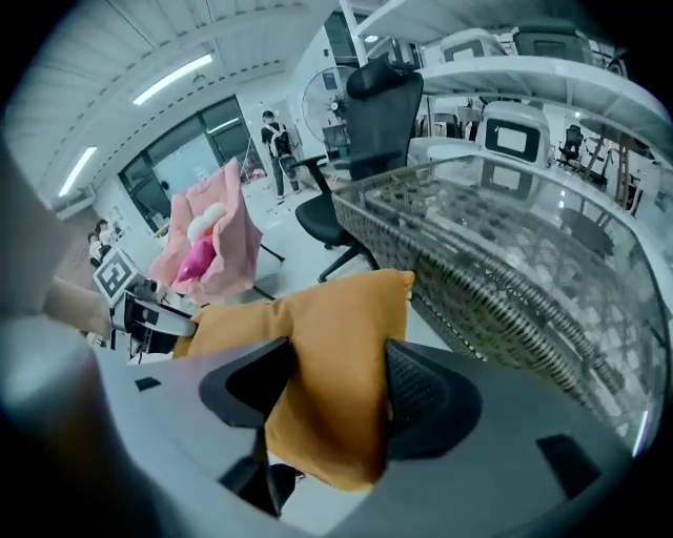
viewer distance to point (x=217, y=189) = 34.7 inches
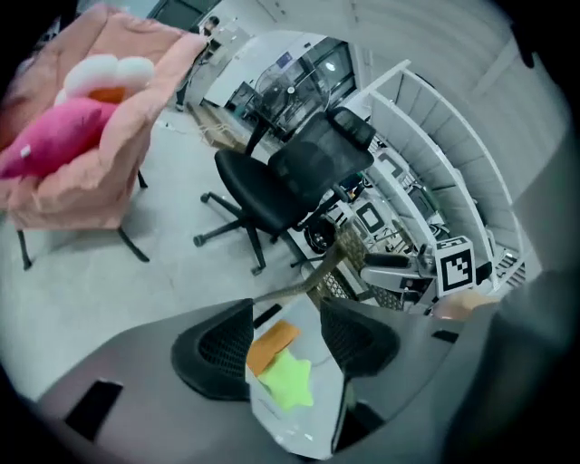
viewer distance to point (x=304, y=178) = 33.3 inches
